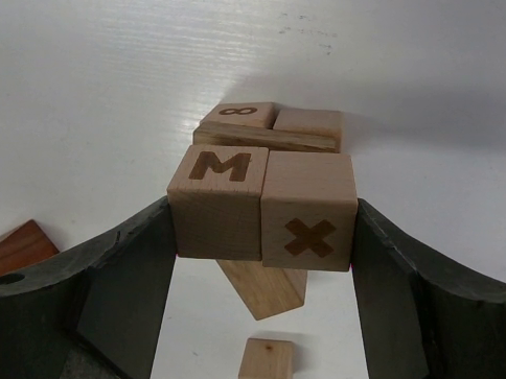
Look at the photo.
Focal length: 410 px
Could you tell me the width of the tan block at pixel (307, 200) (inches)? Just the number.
1.2
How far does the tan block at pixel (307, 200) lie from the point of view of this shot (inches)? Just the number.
5.0
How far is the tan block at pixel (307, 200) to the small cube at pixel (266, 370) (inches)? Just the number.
6.4
